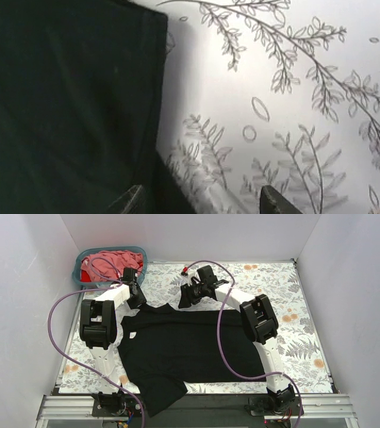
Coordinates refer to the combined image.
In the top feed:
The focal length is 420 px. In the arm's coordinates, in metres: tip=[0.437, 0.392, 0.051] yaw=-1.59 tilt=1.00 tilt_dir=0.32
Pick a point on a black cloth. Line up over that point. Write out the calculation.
Black cloth: pixel (3, 115)
Spot straight below the gripper: (237, 188)
Offset right in the picture ~ -0.136 m
Offset up in the picture ~ 0.036 m
Picture right, in the arm's axes = (cos(yaw), sin(yaw)) = (cos(-1.59), sin(-1.59)) = (-0.019, -1.000)
Picture up, in the arm's axes = (-sin(yaw), cos(yaw)) = (1.000, -0.019)
Move = offset right * picture right + offset up * picture up = -0.136 * (-0.019, -1.000) + 0.036 * (1.000, -0.019) = (0.039, 0.135) m
Target = tip + move = (0.437, 0.392) + (0.039, 0.135) = (0.476, 0.527) m
Distance to move = sqrt(0.039**2 + 0.135**2) = 0.141 m
Lined up to begin with (within 0.02 m)? 0.141 >= 0.02, so no
